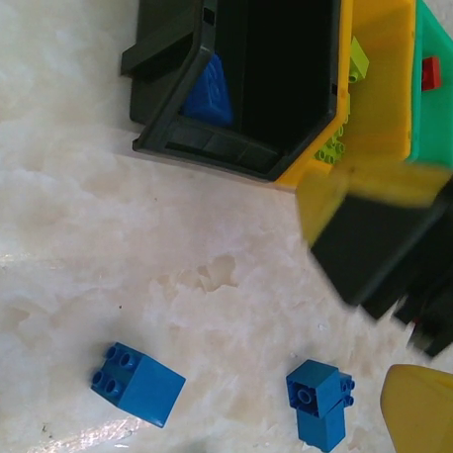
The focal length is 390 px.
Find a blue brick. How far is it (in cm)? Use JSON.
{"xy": [322, 432], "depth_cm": 35.0}
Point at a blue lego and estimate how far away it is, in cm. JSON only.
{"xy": [135, 383], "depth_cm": 21.7}
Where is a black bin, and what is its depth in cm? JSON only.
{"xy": [276, 46], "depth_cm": 28.6}
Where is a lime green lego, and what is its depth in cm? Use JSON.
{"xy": [360, 61], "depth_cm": 33.0}
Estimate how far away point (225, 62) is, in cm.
29.6
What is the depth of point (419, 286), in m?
0.168
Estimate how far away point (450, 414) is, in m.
0.071
